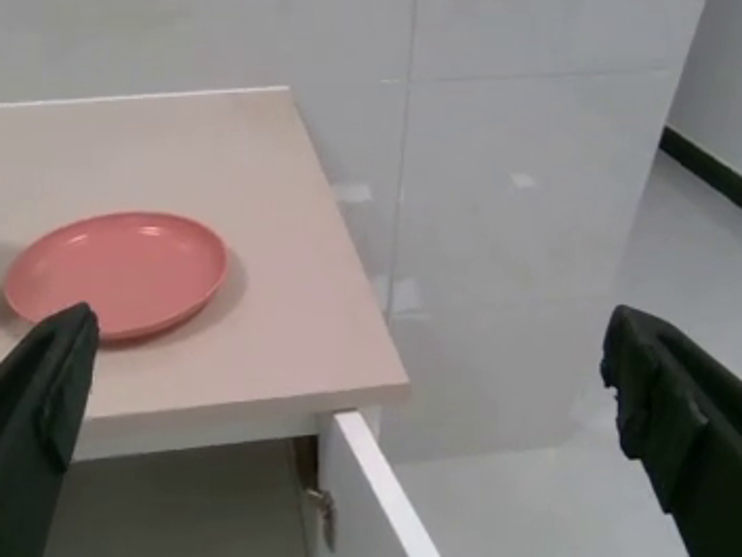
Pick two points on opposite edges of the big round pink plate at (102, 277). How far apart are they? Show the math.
True size ≈ 16.7 cm
Opposite edges: (7, 277), (223, 277)
Apparent size = 223 − 7 = 216 px
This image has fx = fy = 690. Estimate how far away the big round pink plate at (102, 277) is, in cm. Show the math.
Depth = focal length × true size ÷ apparent size = 690 × 16.7 ÷ 216 = 53.3 cm
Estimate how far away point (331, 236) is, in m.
0.59
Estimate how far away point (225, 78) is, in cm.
88.7
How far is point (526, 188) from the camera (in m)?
1.06
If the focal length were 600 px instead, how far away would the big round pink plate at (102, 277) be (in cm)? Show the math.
Depth = focal length × true size ÷ apparent size = 600 × 16.7 ÷ 216 = 46.4 cm
